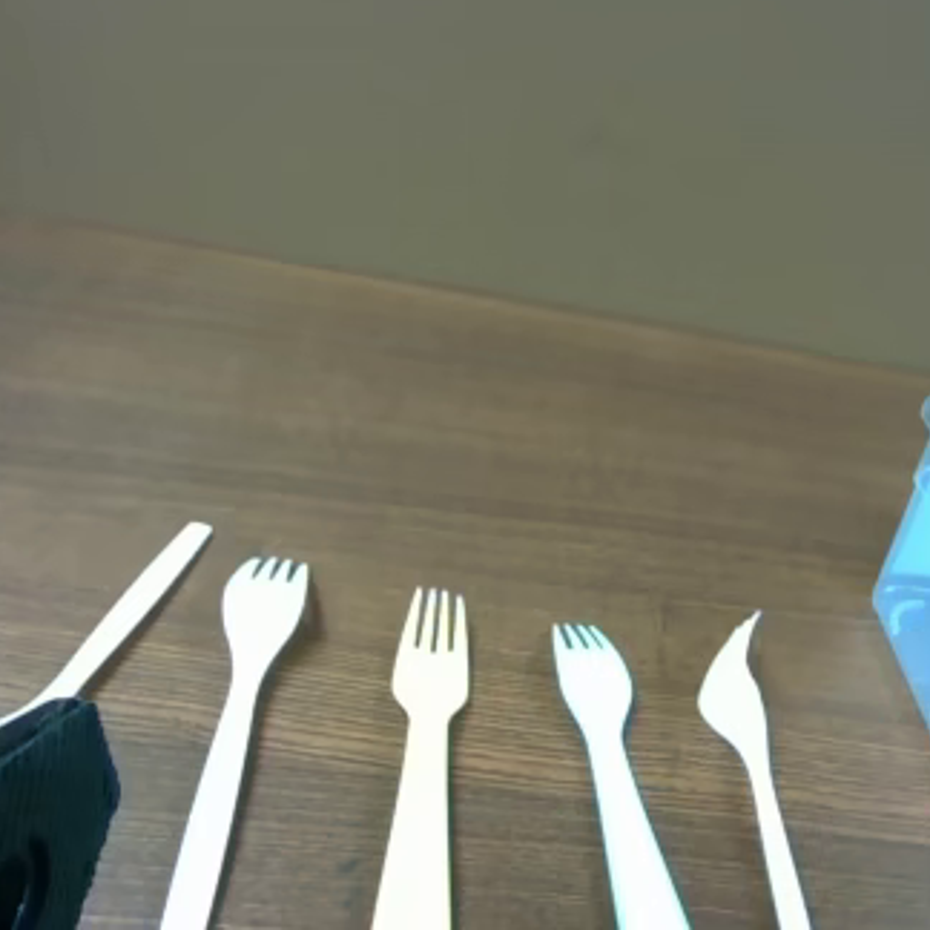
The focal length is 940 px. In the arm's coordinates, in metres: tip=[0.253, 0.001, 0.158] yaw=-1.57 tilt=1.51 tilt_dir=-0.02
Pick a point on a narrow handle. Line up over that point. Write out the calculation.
Narrow handle: at (414, 882)
Going straight down, the gripper lands: below the picture
Gap right in the picture ≈ -0.007 m
Gap up in the picture ≈ 0.095 m
Picture right, in the arm's axes = (cos(yaw), sin(yaw)) = (cos(-1.57), sin(-1.57)) = (0.001, -1.000)
Picture up, in the arm's axes = (-sin(yaw), cos(yaw)) = (1.000, 0.001)
Move = gap right · picture right + gap up · picture up = -0.007 · (0.001, -1.000) + 0.095 · (1.000, 0.001) = (0.095, 0.007) m
Target = tip + move = (0.253, 0.001) + (0.095, 0.007) = (0.348, 0.008) m
Distance to move = √(0.095² + 0.007²) = 0.095 m
Lined up to begin with (within 0.02 m)? 0.095 ≥ 0.02, so no
